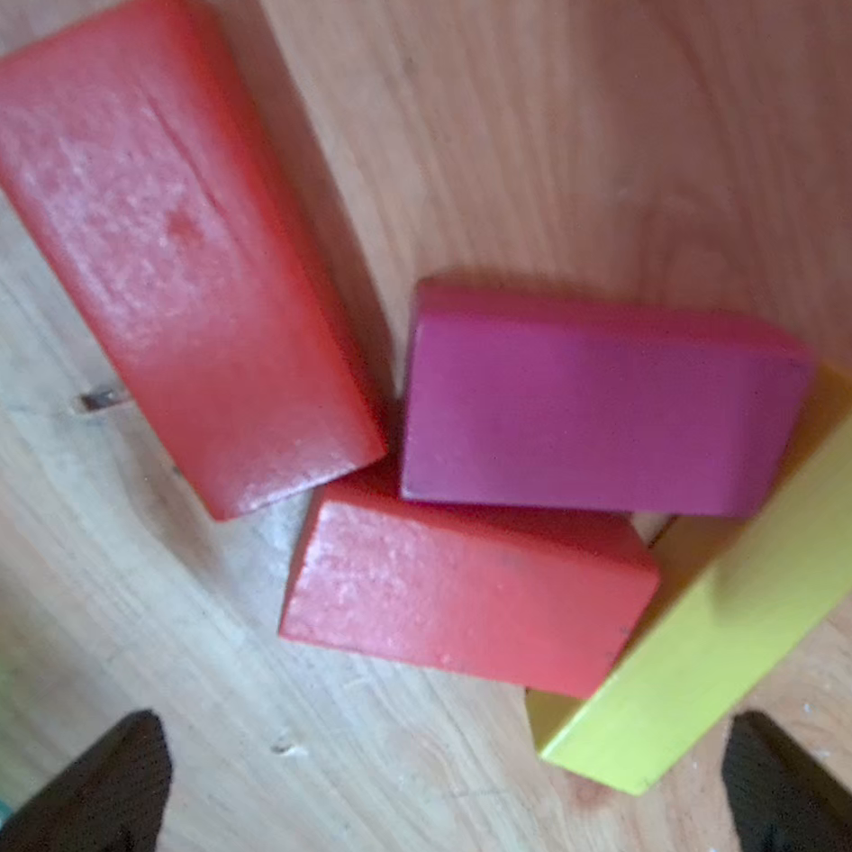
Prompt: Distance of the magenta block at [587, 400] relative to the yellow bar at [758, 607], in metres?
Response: About 0.055 metres, straight-line.

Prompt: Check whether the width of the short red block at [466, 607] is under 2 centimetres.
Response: nope

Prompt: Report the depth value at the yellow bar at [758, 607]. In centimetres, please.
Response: 11.2 centimetres or so.

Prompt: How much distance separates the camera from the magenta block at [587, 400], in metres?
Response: I'd estimate 0.091 metres.

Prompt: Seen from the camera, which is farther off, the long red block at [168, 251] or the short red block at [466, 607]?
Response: The short red block is further away.

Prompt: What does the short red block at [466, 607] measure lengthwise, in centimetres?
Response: I'd put the short red block at [466, 607] at 6.2 centimetres.

